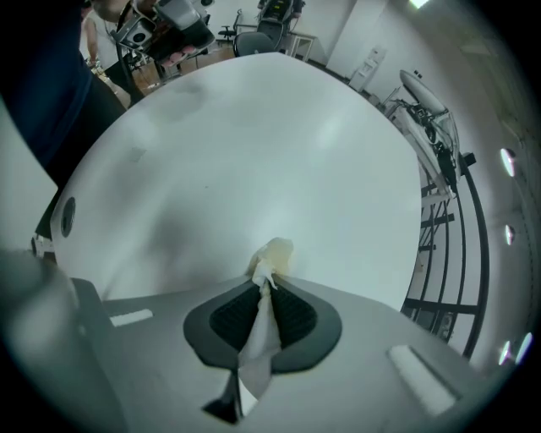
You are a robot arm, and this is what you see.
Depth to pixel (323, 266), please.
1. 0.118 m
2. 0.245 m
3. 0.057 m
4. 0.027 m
1. 0.118 m
